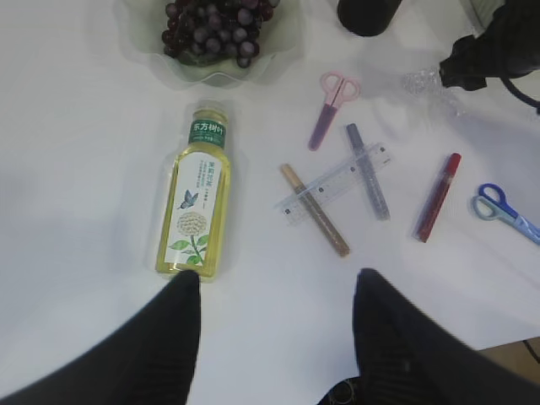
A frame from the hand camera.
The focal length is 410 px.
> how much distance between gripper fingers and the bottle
30.6 cm.
